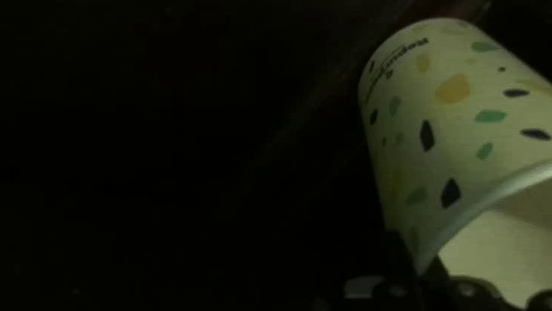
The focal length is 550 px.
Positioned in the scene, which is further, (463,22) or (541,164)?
(463,22)

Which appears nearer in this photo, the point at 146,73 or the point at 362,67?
the point at 146,73

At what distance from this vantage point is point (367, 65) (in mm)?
227

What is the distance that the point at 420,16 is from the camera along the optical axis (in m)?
0.234

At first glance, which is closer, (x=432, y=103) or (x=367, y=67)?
(x=432, y=103)

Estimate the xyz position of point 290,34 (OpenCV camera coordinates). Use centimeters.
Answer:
(0.6, -4.8, 22.4)

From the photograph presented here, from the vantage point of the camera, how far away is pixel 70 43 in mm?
201

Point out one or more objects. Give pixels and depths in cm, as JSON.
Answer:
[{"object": "speckled paper cup", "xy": [481, 114], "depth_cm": 14.9}]

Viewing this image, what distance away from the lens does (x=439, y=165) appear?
0.481ft

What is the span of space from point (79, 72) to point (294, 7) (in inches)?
3.32

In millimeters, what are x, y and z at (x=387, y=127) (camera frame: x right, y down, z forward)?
(38, -9, 185)

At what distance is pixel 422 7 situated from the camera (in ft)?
0.760

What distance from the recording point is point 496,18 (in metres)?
0.234

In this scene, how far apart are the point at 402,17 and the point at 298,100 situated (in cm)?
5.5

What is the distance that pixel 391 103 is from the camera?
0.189 metres

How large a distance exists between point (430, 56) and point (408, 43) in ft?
0.067

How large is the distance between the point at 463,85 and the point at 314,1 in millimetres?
78

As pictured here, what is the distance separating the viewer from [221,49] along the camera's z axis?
21.9 centimetres
